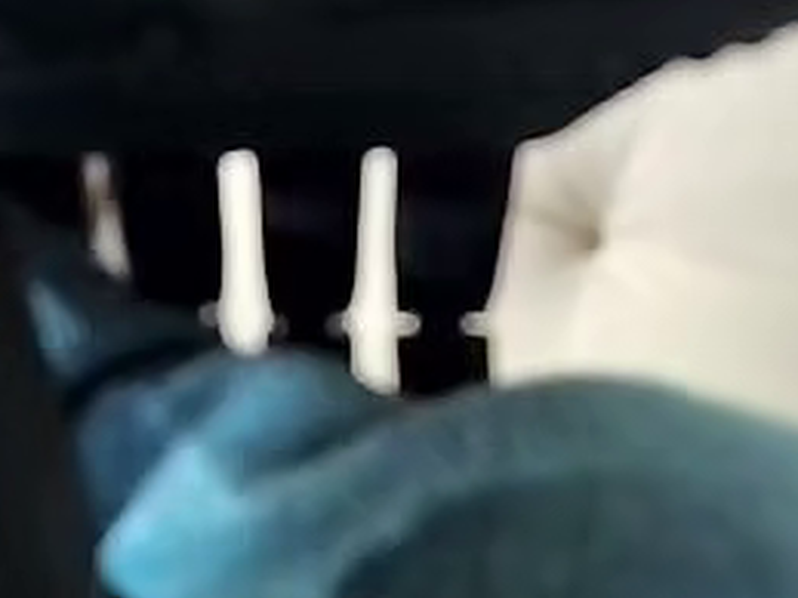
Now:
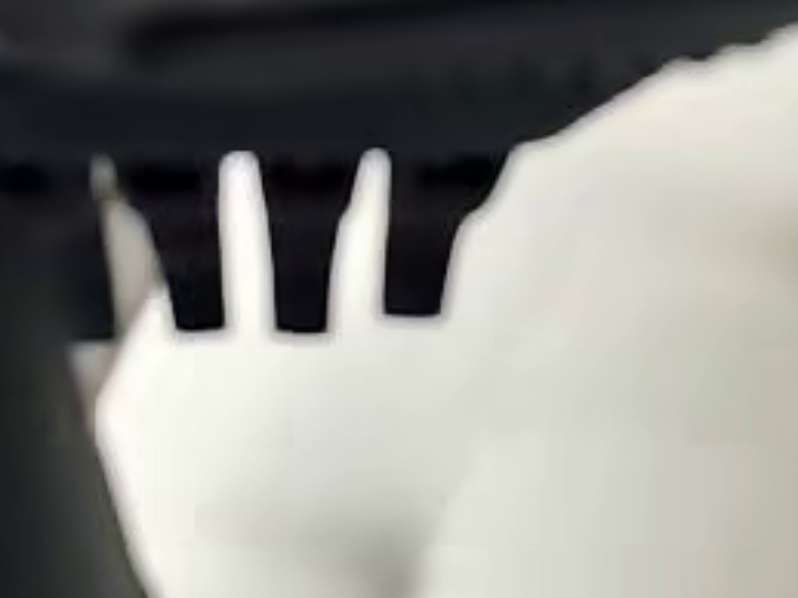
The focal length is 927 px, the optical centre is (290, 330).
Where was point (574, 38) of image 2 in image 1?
on the gripper
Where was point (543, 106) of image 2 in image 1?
on the gripper
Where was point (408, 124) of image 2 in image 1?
on the gripper
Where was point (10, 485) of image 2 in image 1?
on the gripper
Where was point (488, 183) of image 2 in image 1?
on the gripper
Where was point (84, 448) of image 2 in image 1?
on the gripper
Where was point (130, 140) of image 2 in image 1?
on the gripper
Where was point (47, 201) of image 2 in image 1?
on the gripper
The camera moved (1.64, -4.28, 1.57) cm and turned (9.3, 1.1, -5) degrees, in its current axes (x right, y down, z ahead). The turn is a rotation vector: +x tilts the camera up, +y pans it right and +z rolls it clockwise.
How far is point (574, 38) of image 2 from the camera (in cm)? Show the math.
Same point in image 1: it moves with the camera, so can't triangulate
Depth ≈ 6.3 cm
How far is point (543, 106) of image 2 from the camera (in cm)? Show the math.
Same point in image 1: it moves with the camera, so can't triangulate
Depth ≈ 7.0 cm
